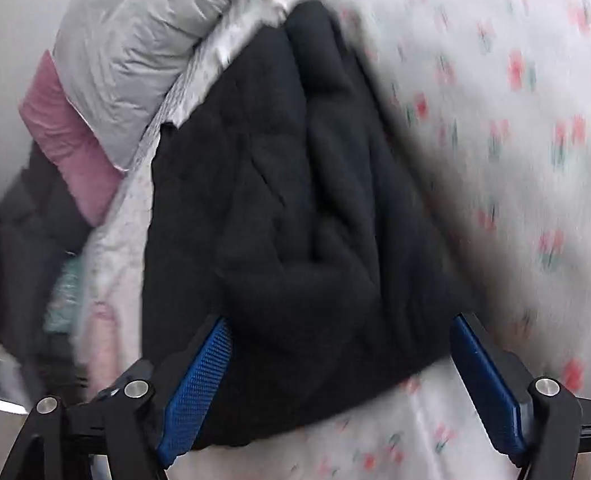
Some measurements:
### Does point (x=86, y=259) sit beyond the 2000mm mark from the camera? Return a boolean.
False

### Could you tell me how far apart point (x=86, y=259) and point (x=146, y=399) really are (mm)?
1393mm

### Hey, which is nearer the camera, point (x=493, y=277) or point (x=562, y=285)?
Point (x=562, y=285)

### Determine the distance from point (x=59, y=308) to point (x=496, y=279). Use mm.
1671mm

### Estimate depth: point (x=146, y=399). Use mm.
73mm

### please estimate depth for point (x=496, y=279)
Use mm.
120mm

### Is point (x=59, y=308) further away from the camera than point (x=128, y=21)? Return a boolean.
True

